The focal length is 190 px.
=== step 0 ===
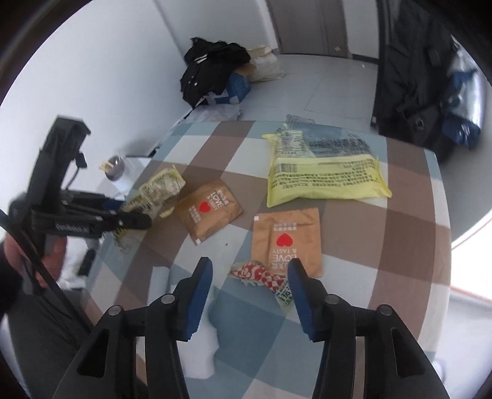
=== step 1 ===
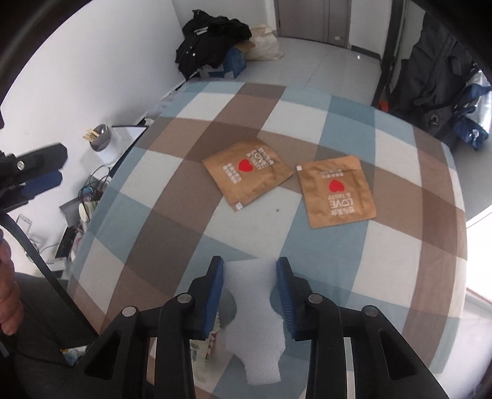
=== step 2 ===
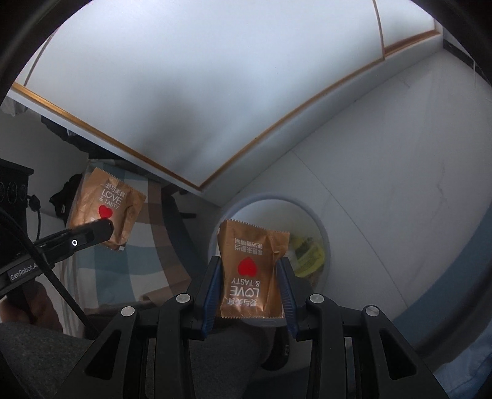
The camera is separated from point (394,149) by three hundred ninety-three millimetres.
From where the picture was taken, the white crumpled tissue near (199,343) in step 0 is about one hundred twenty-four millimetres away.
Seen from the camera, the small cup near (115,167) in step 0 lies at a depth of six hundred ninety-five millimetres.
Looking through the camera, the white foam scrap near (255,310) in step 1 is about one hundred seven millimetres away.
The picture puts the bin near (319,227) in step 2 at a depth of two hundred forty-three millimetres.
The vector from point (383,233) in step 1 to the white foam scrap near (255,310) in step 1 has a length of one hundred twenty-three millimetres.
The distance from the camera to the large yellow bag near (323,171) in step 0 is one hundred eighty-three millimetres.
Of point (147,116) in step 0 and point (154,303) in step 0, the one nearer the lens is point (154,303) in step 0.
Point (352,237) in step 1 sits one hundred thirty-seven millimetres from the camera.
